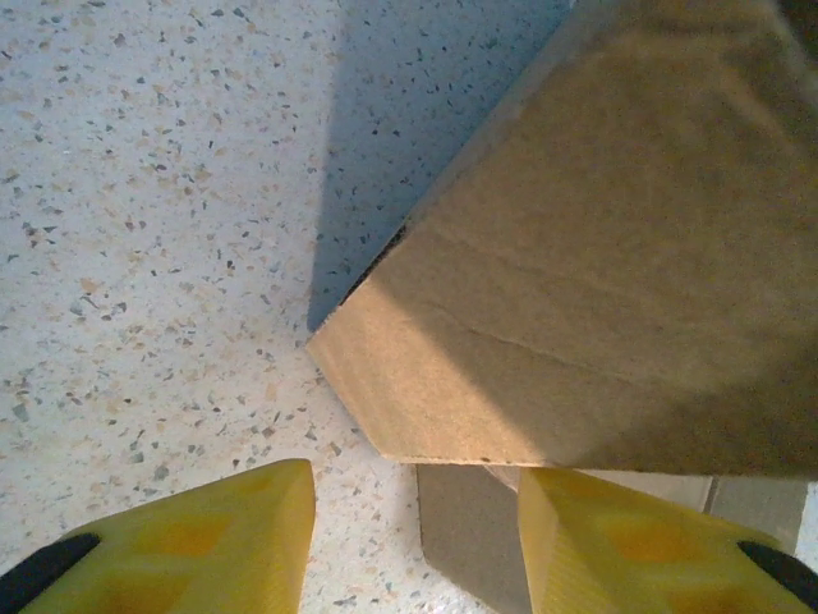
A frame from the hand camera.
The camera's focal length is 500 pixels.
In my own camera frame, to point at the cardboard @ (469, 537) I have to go down.
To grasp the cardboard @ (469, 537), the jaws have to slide right.
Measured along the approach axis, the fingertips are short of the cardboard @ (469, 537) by 0.036 m.
